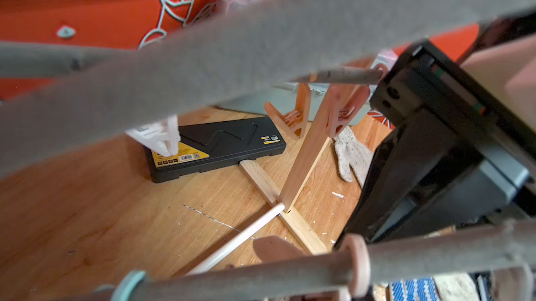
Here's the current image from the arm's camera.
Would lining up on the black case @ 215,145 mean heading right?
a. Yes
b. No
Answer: b.
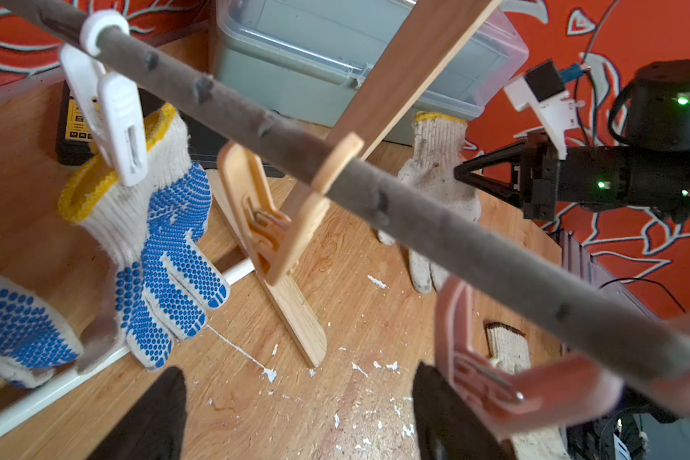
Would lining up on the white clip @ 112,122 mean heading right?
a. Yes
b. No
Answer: b.
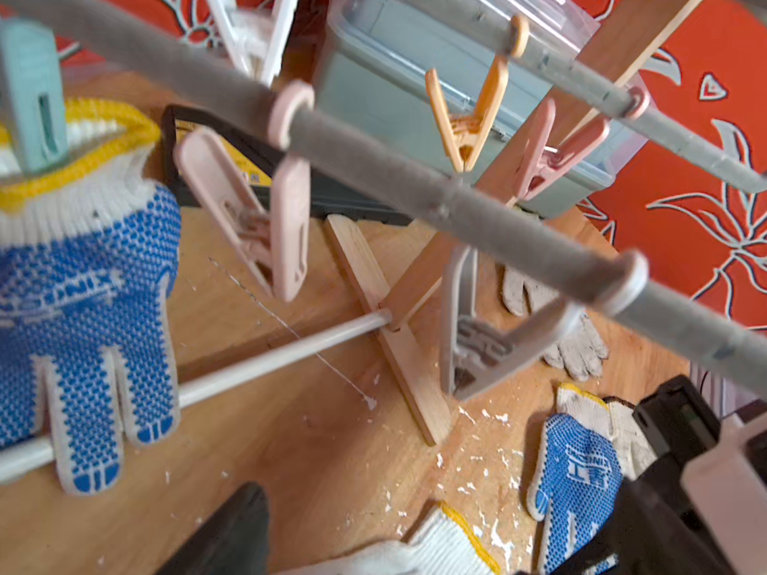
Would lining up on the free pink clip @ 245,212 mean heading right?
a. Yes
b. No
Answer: b.
